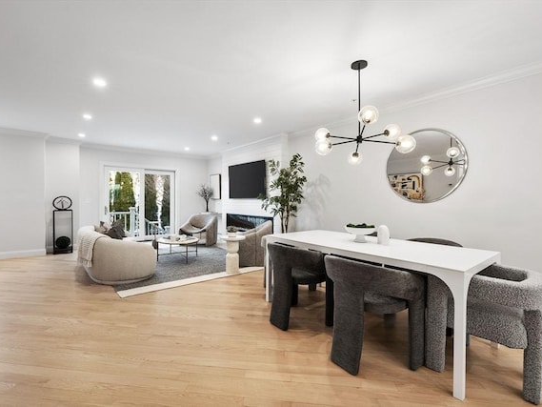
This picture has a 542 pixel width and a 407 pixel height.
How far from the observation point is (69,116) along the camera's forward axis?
14.5ft

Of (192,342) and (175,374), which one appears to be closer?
(175,374)

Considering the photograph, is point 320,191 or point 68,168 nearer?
point 320,191

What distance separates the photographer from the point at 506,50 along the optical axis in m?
2.56

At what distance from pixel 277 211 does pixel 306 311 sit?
97.7 inches

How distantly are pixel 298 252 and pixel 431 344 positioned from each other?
1181 millimetres

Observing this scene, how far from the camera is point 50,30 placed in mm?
2158

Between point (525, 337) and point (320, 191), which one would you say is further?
point (320, 191)

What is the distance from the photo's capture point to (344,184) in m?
4.65

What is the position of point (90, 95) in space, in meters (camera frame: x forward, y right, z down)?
(3.52, -2.37, -1.41)

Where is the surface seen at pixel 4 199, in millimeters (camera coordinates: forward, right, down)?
(5256, -5266, -75)

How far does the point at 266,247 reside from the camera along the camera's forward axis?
10.2 feet

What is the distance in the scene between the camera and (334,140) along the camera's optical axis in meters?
4.83

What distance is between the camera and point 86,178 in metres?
6.61

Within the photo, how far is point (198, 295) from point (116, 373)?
154 cm

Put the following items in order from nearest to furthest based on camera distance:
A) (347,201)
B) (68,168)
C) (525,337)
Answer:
(525,337), (347,201), (68,168)

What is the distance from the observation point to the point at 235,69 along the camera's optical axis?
2838 millimetres

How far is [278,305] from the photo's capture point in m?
2.62

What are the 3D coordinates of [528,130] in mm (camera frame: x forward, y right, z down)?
(2870, 2645, -755)

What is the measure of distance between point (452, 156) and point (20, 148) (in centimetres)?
759

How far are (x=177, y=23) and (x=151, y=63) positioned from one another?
0.77 m

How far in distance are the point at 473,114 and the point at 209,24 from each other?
3.07 meters

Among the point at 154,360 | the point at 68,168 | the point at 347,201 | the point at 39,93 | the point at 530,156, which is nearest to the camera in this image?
the point at 154,360
